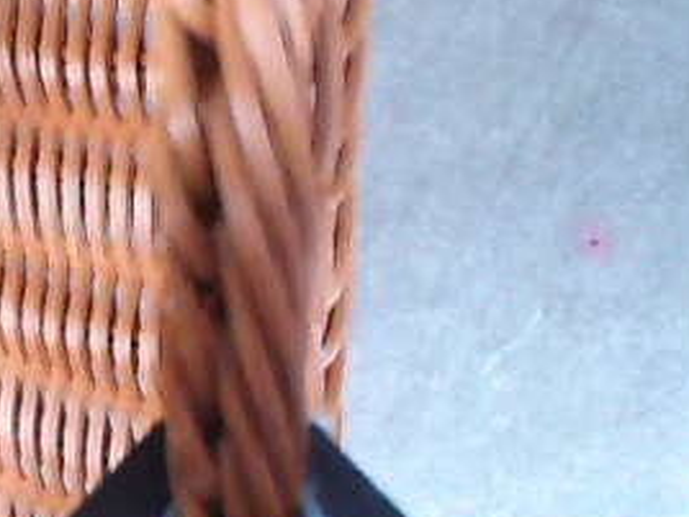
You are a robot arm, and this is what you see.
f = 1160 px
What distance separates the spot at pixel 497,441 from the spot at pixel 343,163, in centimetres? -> 21.1 centimetres
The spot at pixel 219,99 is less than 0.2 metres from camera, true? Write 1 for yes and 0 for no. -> 1
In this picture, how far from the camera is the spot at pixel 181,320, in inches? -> 4.2 inches
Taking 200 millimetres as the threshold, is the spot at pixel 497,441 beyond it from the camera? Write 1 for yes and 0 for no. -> 1
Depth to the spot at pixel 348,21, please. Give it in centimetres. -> 13.0 centimetres
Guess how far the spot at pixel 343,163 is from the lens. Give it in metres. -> 0.143 metres
